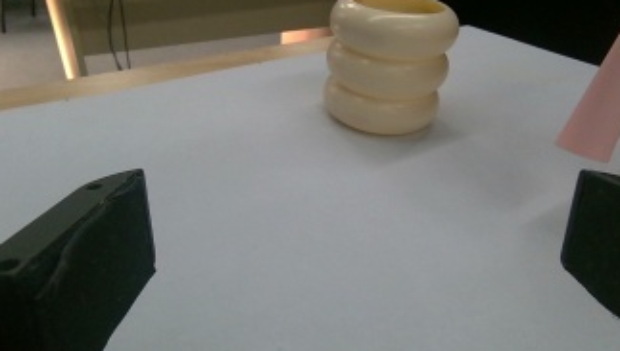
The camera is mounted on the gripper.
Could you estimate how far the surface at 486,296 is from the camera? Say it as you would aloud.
Nine inches.
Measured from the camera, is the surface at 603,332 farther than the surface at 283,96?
No.
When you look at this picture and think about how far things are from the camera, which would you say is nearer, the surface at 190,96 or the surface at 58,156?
The surface at 58,156.
